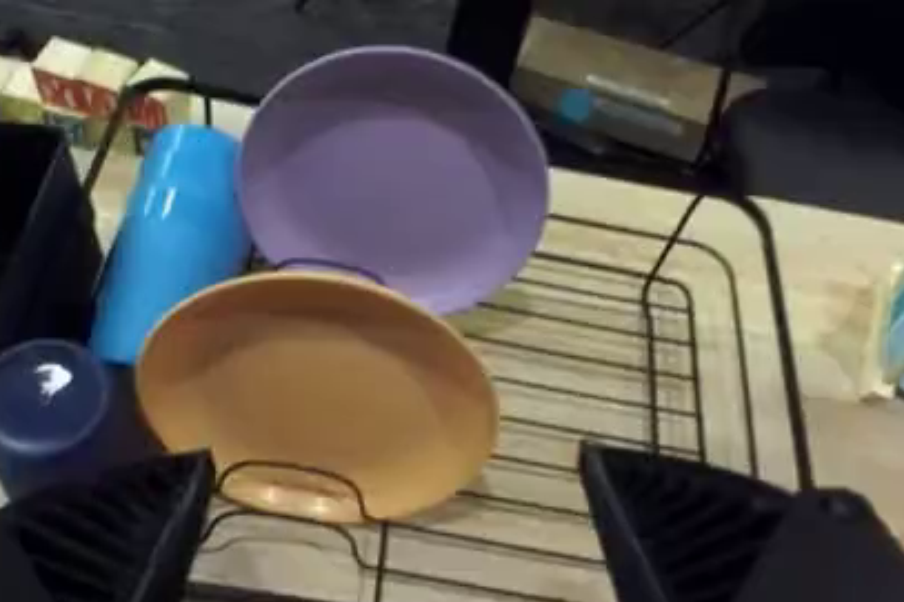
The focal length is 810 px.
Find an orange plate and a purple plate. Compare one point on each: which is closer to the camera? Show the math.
Orange plate: pixel (314, 396), depth ≈ 41.1 cm
Purple plate: pixel (385, 165), depth ≈ 46.5 cm
Depths: 41.1 < 46.5
Answer: orange plate
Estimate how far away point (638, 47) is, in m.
1.92
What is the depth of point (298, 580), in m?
0.45
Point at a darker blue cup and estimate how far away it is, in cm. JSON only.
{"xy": [43, 400], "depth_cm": 30.5}
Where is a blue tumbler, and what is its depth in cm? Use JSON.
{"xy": [172, 223], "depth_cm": 44.5}
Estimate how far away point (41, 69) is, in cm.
52.8
